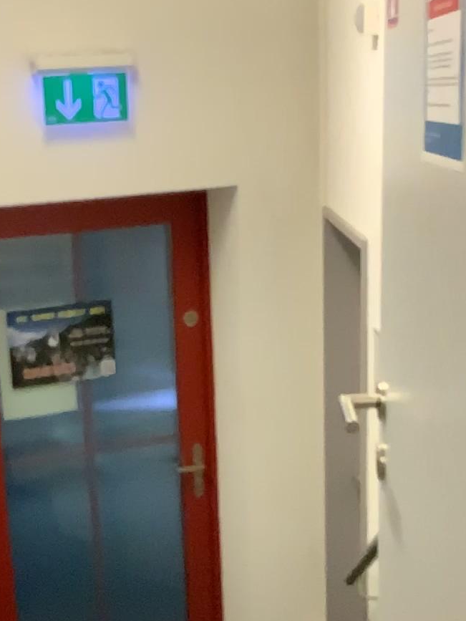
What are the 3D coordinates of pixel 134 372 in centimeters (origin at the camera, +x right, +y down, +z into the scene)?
(-38, 25, 450)

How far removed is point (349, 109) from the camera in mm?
3440

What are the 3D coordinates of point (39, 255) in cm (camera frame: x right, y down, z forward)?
(-72, -20, 426)

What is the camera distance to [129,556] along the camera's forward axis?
4594mm

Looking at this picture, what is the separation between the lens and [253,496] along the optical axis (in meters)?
4.36

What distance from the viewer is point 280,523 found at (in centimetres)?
437

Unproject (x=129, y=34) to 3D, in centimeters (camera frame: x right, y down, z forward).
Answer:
(-34, -91, 391)

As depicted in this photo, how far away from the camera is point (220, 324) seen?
427 cm

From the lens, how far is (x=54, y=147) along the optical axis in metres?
3.85

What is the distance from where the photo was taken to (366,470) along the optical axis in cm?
303

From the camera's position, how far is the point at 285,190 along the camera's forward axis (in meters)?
4.22

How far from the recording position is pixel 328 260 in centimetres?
429
